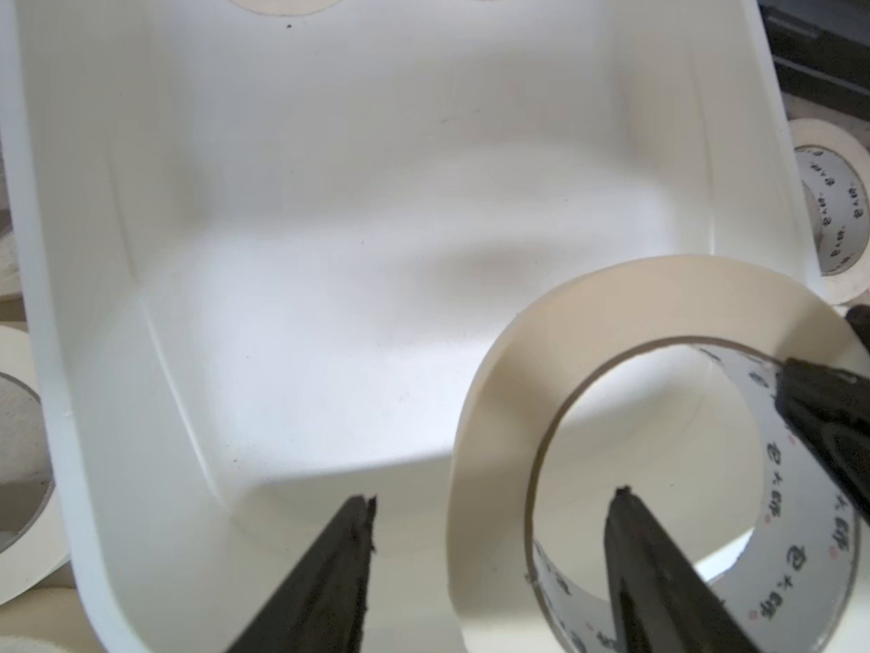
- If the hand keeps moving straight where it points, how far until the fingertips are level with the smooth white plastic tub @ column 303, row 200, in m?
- The smooth white plastic tub @ column 303, row 200: 0.195 meters.
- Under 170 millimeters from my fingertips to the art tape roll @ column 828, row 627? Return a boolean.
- True
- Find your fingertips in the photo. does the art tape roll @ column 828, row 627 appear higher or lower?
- The art tape roll @ column 828, row 627 is lower in the photo.
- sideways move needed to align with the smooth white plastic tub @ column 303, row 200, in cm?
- Should be 11.4 centimeters left.
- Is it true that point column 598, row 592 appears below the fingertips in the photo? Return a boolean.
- True.
